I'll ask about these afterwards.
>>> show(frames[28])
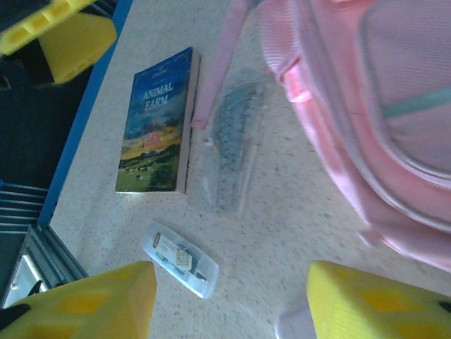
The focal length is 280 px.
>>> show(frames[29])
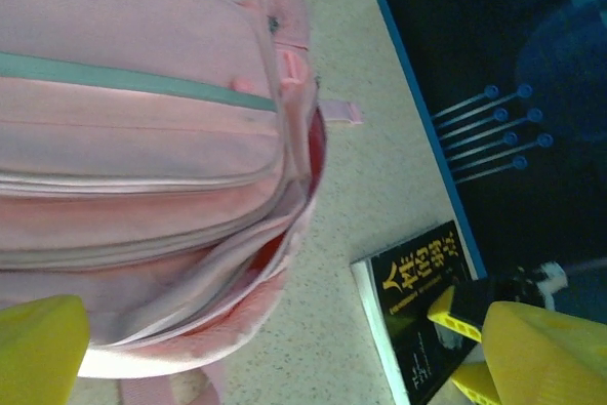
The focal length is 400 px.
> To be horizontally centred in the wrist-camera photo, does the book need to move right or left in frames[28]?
Right.
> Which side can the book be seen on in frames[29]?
Right.
